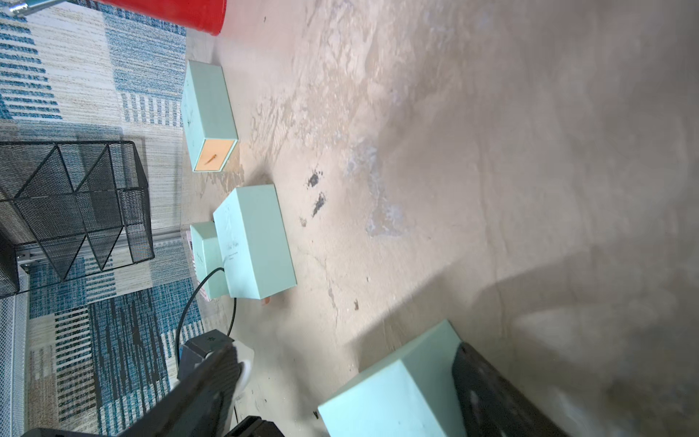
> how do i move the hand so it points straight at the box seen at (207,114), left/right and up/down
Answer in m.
0.157 m to the left, then 0.061 m up.
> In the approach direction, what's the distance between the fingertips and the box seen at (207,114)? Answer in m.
0.232 m.
